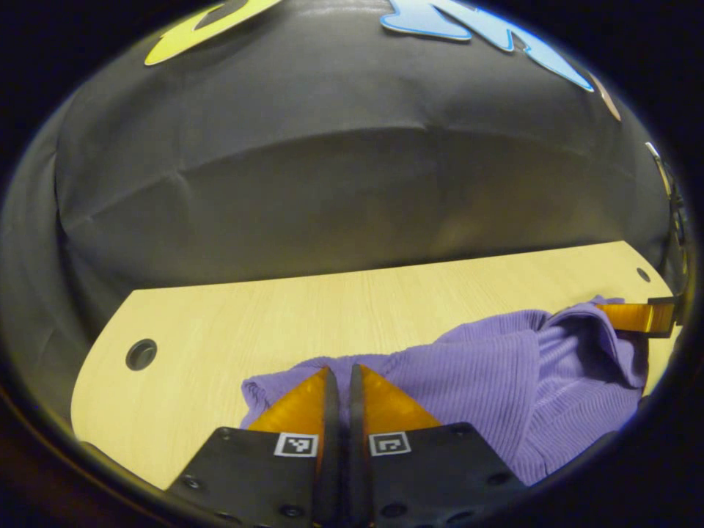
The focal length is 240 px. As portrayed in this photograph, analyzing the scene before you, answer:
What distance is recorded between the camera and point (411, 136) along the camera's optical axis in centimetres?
21.2

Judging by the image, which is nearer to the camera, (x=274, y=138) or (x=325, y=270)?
(x=274, y=138)

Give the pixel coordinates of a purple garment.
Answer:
[460,366]

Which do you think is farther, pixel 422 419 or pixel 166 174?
pixel 166 174

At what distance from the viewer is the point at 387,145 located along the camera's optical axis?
0.718ft

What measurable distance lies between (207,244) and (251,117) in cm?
20.1

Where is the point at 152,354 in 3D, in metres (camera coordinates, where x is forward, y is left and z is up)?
(0.175, 0.229, -0.117)

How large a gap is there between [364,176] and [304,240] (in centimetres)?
11.3

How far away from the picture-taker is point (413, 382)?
131 millimetres

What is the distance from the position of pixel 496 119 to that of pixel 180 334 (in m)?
0.461

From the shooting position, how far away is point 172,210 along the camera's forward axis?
254mm

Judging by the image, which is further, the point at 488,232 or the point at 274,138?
the point at 488,232

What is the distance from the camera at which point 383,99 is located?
0.616 ft

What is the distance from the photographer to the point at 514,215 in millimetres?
265

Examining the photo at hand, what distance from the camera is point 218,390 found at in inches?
5.88

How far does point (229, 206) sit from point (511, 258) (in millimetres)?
404

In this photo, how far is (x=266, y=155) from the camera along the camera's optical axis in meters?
0.223

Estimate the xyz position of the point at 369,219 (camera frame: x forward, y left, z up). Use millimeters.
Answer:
(270, -21, 59)
